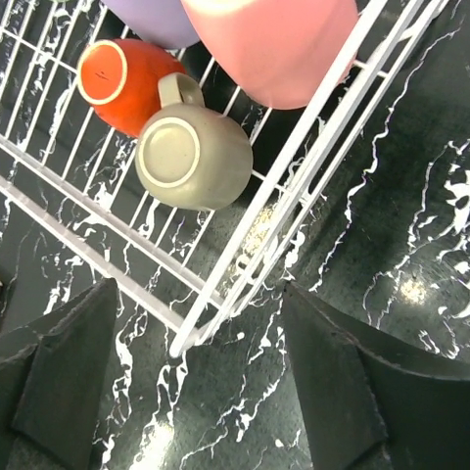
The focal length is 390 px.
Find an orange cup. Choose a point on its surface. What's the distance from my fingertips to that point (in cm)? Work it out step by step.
Where the fingertips would meet: pixel (196, 289), depth ≈ 14.9 cm
Orange cup: pixel (119, 70), depth ≈ 22.6 cm
Ahead = object depth − fingertip depth = 22.6 − 14.9 = 7.7 cm
Right of the fingertips ≈ -4.6 cm
Down from the fingertips ≈ -11.9 cm
Distance = √(ahead² + right² + down²) = √(7.7² + (-4.6)² + (-11.9)²) = 14.9 cm
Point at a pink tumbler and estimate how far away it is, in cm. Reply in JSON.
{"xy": [276, 46], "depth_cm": 17.3}
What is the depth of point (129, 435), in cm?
37.0
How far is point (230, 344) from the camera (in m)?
0.317
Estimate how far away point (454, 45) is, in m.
0.237
